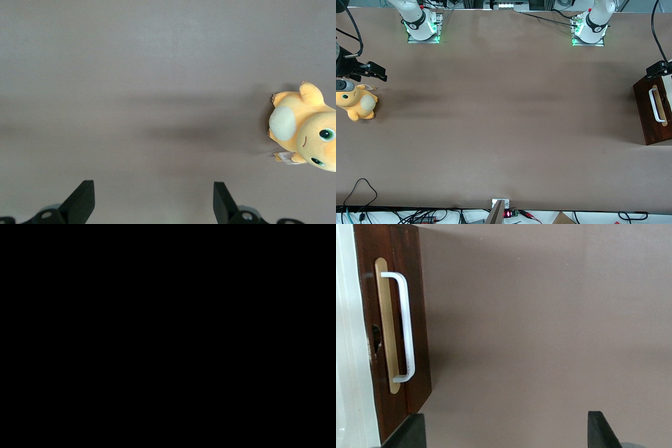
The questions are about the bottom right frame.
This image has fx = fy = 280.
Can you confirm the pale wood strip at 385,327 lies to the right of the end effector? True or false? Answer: False
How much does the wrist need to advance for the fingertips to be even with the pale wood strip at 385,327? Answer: The gripper's remaining advance to be level with the pale wood strip at 385,327 is 24.2 cm.
